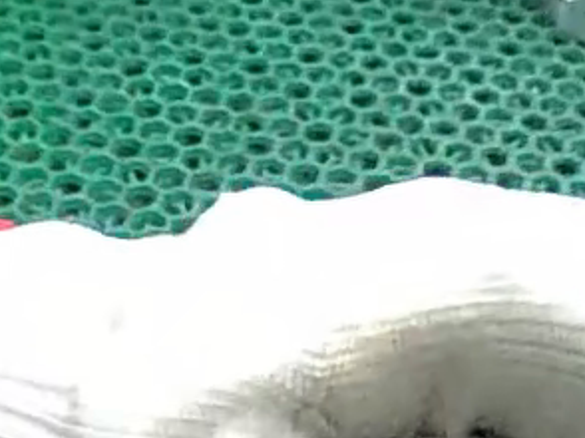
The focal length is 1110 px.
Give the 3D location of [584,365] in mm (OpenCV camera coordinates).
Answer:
(36, 18, 138)

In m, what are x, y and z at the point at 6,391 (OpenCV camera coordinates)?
(-0.043, 0.026, 0.176)

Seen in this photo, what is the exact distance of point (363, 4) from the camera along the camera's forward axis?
1.387 ft

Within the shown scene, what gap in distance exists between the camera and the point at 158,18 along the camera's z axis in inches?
16.35

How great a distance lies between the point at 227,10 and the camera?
1.378ft

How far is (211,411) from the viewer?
147 millimetres

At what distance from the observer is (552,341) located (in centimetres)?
14.0

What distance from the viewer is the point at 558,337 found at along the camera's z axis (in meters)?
0.140

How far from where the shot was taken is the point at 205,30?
412 mm

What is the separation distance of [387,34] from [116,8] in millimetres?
103

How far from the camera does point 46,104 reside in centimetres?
38.1

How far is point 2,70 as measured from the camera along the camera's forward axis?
39.2 centimetres

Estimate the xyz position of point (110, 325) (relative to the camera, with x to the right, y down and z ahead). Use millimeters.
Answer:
(-26, 15, 167)
